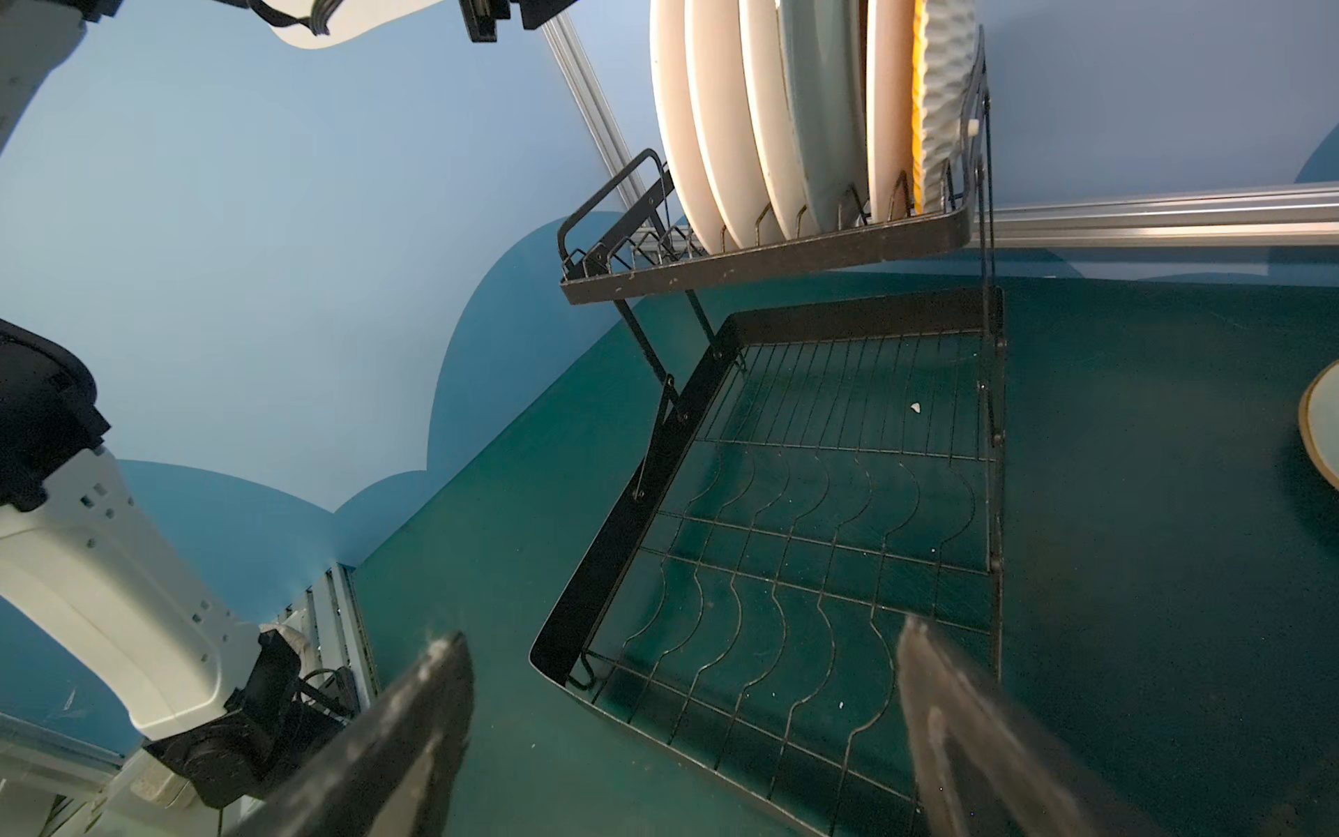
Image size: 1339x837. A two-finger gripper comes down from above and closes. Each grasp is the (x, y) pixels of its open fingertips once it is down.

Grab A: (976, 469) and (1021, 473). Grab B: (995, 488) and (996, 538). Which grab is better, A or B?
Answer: A

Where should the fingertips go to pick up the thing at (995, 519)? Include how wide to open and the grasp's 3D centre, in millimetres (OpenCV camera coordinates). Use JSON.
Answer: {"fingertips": [[970, 504], [1022, 509]], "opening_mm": 32, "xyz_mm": [240, 85, 349]}

